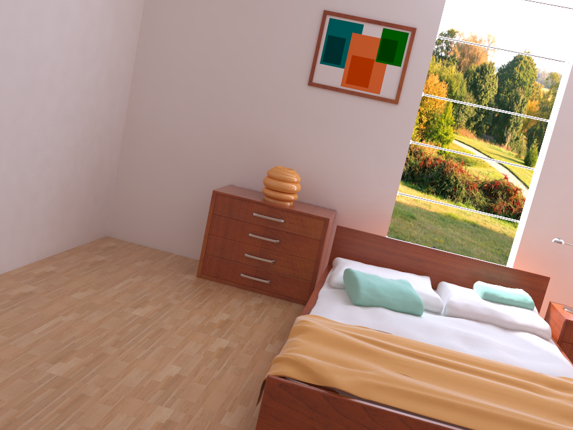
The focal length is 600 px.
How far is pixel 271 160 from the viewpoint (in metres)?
4.35

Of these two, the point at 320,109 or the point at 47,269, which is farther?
the point at 320,109

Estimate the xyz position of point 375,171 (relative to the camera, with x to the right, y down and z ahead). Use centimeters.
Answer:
(63, -31, 422)

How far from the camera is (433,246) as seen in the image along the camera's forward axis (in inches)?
248

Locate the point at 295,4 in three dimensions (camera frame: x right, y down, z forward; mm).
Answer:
(66, -1460, 4169)

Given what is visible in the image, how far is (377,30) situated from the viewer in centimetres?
409

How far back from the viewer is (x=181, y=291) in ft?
12.4

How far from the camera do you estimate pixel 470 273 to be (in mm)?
3954

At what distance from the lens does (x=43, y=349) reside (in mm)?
2671

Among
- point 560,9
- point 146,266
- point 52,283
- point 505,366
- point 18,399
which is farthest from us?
point 560,9

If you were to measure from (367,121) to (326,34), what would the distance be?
67cm

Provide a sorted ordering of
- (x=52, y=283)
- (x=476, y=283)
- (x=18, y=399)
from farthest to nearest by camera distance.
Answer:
(x=476, y=283) → (x=52, y=283) → (x=18, y=399)

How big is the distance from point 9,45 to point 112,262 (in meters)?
1.57

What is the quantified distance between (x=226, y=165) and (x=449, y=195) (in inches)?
109

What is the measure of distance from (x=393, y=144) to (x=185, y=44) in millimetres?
1657

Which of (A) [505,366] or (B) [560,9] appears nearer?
(A) [505,366]

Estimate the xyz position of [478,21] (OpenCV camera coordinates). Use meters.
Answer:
(1.89, -1.91, 5.90)

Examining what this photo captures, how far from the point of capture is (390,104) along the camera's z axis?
163 inches

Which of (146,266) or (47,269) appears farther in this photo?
(146,266)

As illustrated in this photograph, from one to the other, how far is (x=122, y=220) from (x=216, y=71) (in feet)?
4.43

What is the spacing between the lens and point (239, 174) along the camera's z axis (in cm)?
441

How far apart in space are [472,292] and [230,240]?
1.61 m

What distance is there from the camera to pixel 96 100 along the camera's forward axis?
4029mm
